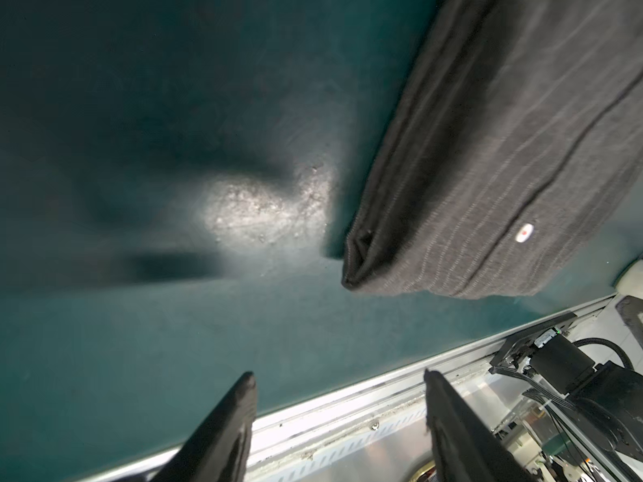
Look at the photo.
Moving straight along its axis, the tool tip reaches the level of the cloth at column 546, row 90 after 4.4 cm.
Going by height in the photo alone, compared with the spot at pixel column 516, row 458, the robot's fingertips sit higher.
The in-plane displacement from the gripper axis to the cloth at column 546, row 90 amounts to 7.3 cm to the right and 8.8 cm up.
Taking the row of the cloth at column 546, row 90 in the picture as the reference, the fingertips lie below it.
